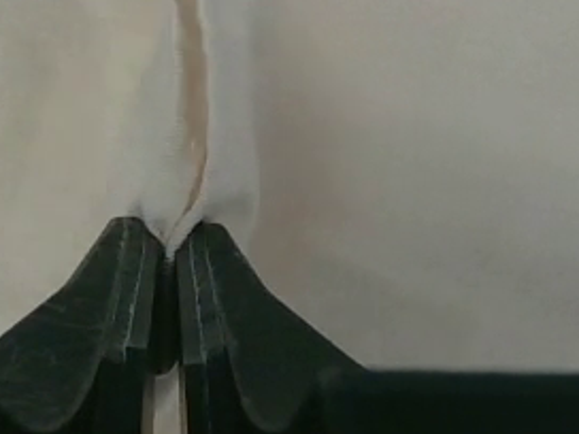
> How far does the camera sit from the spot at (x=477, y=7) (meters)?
Maybe 0.217 meters.
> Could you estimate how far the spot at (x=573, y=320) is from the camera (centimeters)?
Around 23.3 centimeters.
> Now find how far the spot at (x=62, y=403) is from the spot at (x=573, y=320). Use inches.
Best guess: 7.4 inches.
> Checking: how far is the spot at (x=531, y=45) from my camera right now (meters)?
The depth is 0.217 meters.
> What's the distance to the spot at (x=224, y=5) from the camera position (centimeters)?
About 22.2 centimeters from the camera.
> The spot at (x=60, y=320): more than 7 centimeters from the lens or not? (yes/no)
Yes.
